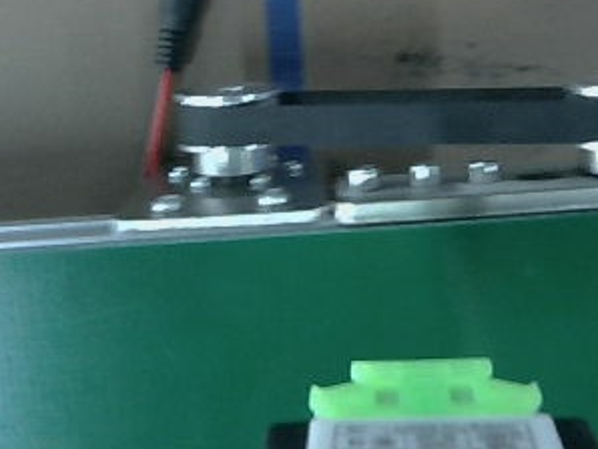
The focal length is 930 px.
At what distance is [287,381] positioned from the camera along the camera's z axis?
220 millimetres

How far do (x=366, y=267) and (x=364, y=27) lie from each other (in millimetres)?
85

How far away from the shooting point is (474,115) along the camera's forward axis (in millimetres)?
209

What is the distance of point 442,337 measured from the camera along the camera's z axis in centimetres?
21.6

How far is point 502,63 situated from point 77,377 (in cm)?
14.5

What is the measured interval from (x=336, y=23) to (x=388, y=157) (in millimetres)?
46

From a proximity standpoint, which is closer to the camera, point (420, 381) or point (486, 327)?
point (420, 381)

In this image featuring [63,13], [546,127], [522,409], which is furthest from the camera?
[63,13]

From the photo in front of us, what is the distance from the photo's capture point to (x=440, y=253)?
210 millimetres

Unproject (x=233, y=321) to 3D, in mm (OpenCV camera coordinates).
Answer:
(-15, 22, 216)

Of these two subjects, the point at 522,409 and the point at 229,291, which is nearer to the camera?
the point at 522,409

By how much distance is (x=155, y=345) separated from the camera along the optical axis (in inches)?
8.58

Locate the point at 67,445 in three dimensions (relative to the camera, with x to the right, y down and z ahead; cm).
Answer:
(-5.3, 5.1, 22.5)

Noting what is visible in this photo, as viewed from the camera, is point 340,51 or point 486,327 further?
point 340,51

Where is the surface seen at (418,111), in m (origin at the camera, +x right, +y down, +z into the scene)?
(0.028, -0.026, 0.212)

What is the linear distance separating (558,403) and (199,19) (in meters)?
0.141

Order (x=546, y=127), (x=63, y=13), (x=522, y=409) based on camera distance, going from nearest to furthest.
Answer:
(x=522, y=409), (x=546, y=127), (x=63, y=13)

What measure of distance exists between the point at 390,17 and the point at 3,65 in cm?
11.1

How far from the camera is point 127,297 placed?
21.5 centimetres

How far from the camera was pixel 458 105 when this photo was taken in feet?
0.686

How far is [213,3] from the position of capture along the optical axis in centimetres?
26.2

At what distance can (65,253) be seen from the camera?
212 mm

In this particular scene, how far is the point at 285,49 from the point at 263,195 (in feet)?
0.209
